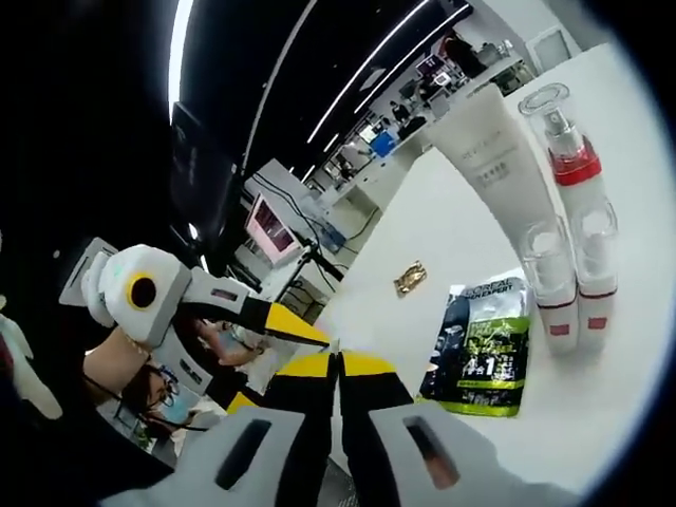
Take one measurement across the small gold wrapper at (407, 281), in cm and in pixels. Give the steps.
Actual span: about 6.9 cm
Edge pixels: (396, 292), (424, 266)
Span in the image = sqrt((424 - 396)^2 + (292 - 266)^2) = 38 px
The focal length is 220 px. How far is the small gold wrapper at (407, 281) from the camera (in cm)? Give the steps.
Depth = focal length * actual span / span in the image = 220 * 6.9 / 38 = 39.9 cm
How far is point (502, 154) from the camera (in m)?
0.095
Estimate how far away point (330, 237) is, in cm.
408.2
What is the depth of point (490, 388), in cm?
13.2
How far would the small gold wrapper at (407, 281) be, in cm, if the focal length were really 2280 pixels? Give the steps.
Depth = focal length * actual span / span in the image = 2280 * 6.9 / 38 = 414.0 cm
